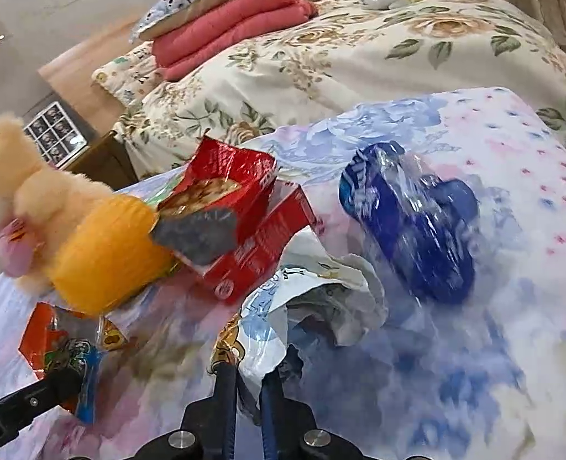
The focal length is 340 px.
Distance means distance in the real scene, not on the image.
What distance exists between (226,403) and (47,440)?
0.599 feet

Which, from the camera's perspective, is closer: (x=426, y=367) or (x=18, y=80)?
(x=426, y=367)

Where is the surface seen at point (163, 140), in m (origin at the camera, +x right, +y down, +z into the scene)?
(-0.385, -0.307, 1.057)

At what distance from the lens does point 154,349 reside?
0.635 ft

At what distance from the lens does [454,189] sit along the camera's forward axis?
0.14 meters

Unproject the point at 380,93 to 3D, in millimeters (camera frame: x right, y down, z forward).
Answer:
(196, -275, 621)

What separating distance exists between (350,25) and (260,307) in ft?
2.70

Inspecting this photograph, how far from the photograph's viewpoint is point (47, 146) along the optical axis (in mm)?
1072

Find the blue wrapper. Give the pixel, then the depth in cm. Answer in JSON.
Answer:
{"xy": [413, 226], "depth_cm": 13.3}

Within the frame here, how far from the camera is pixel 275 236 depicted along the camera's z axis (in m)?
0.21

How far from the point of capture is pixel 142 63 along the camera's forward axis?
1.28 m

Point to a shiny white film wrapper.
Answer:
(305, 301)

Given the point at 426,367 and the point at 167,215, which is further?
the point at 167,215

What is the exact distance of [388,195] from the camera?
0.500 ft

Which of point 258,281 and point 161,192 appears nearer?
point 258,281

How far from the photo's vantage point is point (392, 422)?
114 mm

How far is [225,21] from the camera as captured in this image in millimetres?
987

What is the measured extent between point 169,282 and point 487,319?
209mm

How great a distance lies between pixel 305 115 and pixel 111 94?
0.96 metres
